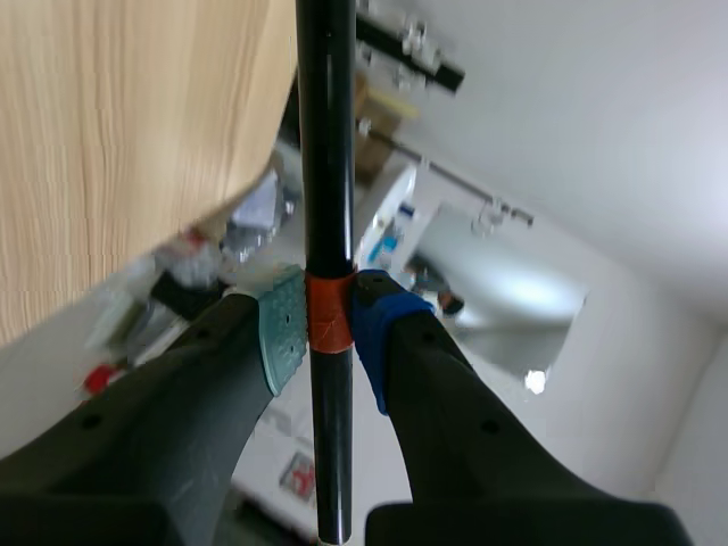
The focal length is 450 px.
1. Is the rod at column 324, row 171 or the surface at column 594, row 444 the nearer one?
rod at column 324, row 171
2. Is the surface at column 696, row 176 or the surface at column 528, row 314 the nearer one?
surface at column 696, row 176
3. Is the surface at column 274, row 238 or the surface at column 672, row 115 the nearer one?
surface at column 672, row 115
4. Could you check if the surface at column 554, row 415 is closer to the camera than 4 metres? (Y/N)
Y
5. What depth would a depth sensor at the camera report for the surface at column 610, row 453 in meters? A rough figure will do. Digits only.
2.2
